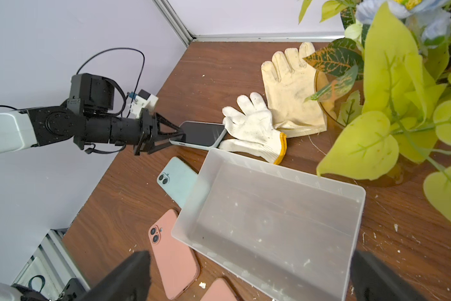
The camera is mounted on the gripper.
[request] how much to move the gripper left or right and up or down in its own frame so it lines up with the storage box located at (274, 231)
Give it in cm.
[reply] The gripper should go 6 centimeters to the right and 21 centimeters down.
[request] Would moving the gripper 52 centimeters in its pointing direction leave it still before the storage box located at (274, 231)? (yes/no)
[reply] no
